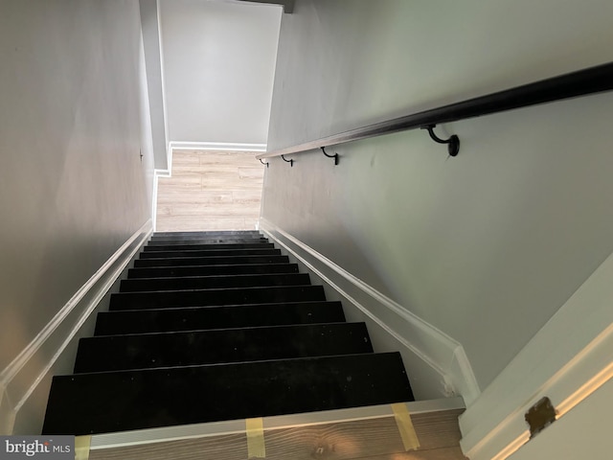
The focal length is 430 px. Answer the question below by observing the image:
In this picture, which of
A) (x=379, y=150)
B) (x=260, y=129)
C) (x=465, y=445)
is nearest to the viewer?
(x=465, y=445)

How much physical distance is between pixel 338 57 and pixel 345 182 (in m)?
0.72

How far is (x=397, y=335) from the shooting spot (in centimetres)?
153

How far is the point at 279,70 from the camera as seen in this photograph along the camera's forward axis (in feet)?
13.8

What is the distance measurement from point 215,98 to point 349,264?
13.1ft

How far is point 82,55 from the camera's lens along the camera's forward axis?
6.30ft

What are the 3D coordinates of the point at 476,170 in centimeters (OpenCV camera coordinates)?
(45, -16, 114)

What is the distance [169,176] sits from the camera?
19.1ft

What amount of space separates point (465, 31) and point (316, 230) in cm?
161

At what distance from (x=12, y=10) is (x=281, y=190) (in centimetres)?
283

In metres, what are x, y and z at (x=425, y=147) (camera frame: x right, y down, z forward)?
(0.39, -0.27, 1.39)

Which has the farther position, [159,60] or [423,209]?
[159,60]

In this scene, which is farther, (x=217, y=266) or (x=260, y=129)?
(x=260, y=129)

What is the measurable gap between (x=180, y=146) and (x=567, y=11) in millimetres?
5618

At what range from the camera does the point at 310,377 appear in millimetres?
1368

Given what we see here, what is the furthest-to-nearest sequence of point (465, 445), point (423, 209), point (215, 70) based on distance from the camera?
point (215, 70) → point (423, 209) → point (465, 445)

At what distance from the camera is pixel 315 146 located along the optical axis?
2291mm

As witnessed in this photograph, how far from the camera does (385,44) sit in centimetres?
170

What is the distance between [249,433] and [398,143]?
1.09 meters

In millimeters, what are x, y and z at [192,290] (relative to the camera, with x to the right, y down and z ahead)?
(-566, 301, 2111)

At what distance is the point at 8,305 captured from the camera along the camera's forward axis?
108 centimetres

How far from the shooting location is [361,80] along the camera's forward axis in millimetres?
1946

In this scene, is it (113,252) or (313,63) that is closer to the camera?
(113,252)
